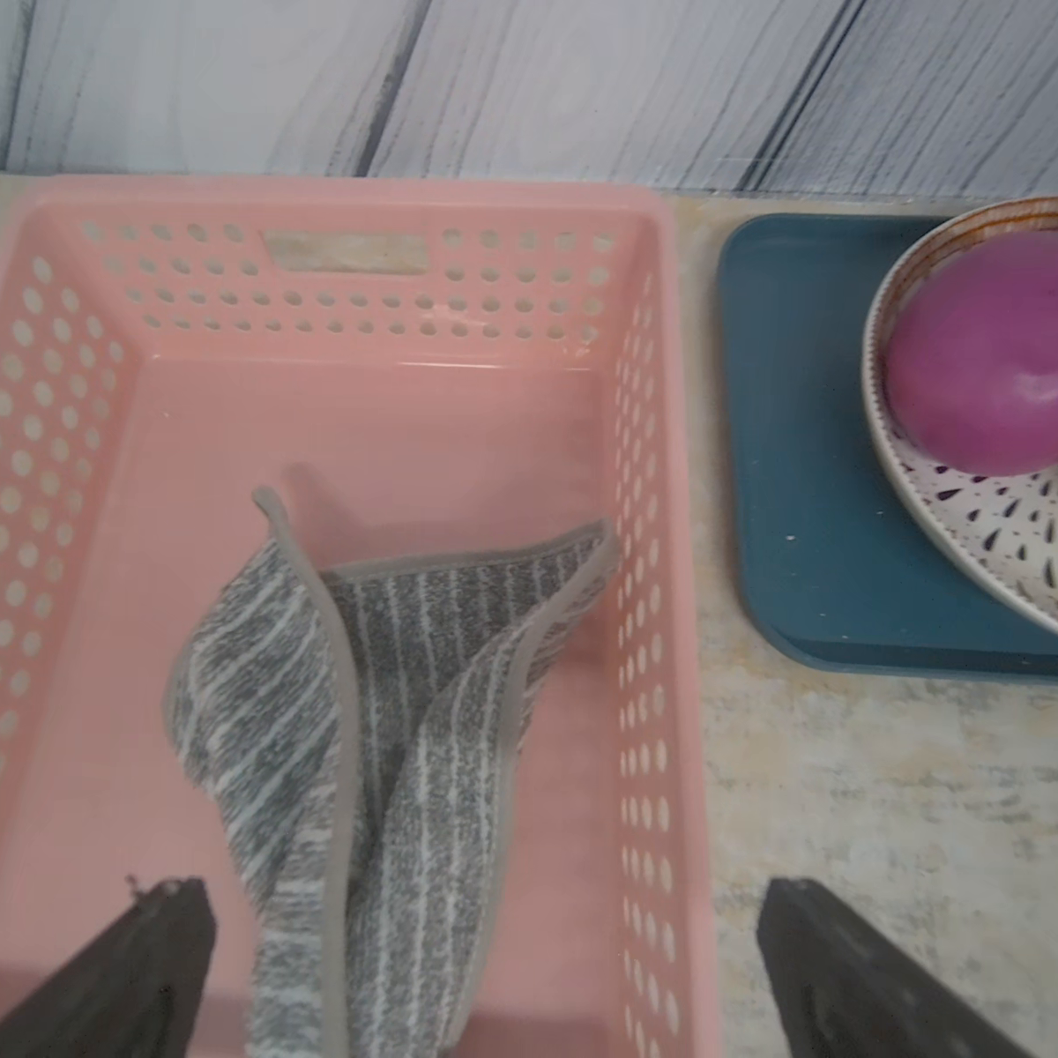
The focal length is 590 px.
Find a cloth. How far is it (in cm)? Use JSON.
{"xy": [352, 689], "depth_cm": 19.7}
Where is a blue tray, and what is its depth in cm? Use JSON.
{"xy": [857, 597], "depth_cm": 24.4}
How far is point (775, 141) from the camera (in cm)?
33.2
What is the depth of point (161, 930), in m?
0.079
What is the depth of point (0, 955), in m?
0.214
